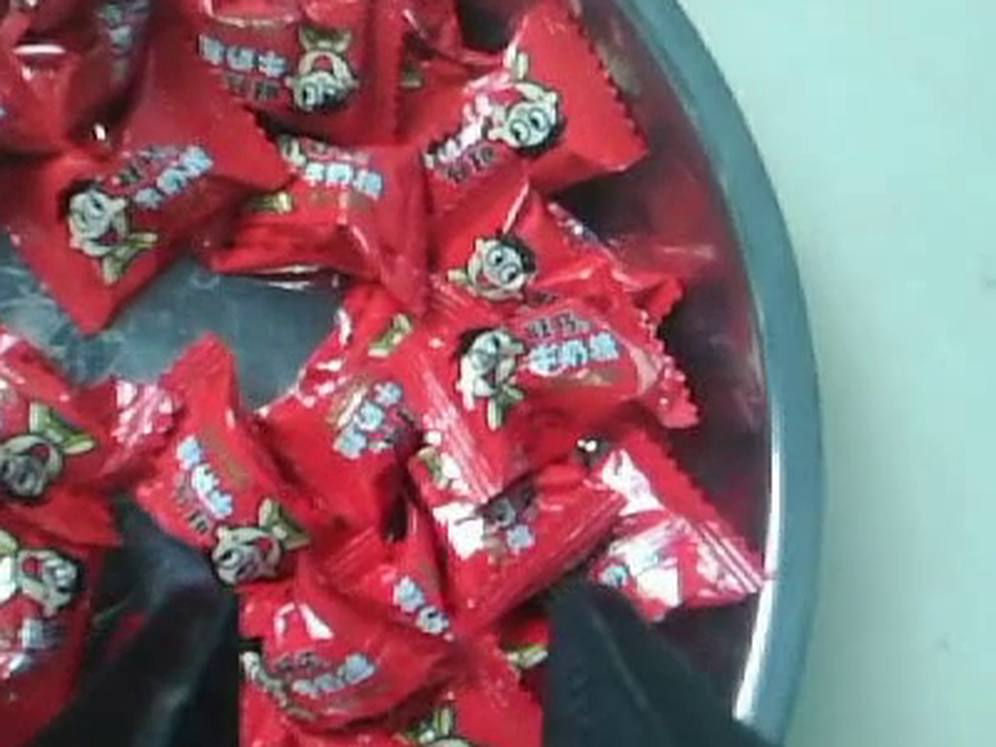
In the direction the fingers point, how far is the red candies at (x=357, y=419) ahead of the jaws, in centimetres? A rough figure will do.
Approximately 7 cm.
